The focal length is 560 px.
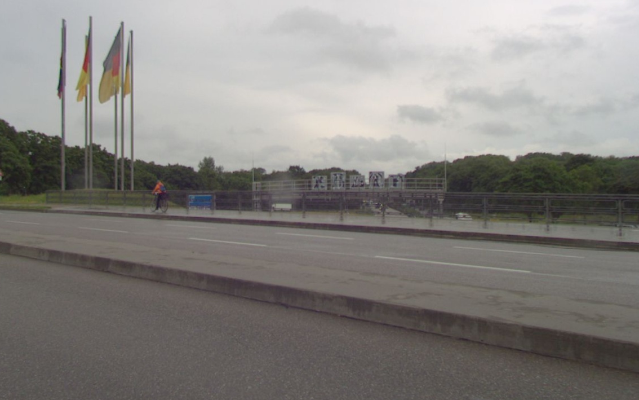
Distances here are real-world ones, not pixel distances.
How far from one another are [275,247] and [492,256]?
497cm

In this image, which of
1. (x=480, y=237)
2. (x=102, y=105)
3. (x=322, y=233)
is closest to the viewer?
(x=480, y=237)

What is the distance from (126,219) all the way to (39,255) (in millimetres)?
19655

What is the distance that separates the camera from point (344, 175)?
52733mm

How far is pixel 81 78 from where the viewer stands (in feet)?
193

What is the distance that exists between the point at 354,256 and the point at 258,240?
15.0 feet

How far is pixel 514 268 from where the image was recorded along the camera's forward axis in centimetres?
1039

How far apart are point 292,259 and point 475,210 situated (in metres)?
13.1

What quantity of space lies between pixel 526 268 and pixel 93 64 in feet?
192

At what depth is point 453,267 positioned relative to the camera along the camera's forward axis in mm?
10220

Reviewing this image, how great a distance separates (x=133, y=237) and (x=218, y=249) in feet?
15.0

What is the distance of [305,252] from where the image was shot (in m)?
12.5

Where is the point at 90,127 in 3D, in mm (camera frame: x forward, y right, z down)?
(58776, -24850, -7639)

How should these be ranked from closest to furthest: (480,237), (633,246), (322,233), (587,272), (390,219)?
(587,272) → (633,246) → (480,237) → (322,233) → (390,219)

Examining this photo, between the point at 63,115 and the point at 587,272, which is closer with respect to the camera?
the point at 587,272

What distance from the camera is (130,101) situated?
64472 millimetres

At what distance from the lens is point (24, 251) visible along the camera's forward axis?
10.3 m

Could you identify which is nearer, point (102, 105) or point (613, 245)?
point (613, 245)

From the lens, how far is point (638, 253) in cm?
1505

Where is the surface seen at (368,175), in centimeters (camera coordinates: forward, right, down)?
(5212, 439, -217)

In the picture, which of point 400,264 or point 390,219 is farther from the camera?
point 390,219

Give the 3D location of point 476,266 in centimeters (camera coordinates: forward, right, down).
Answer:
(1049, 280, 115)

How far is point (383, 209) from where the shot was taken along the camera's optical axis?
2479cm
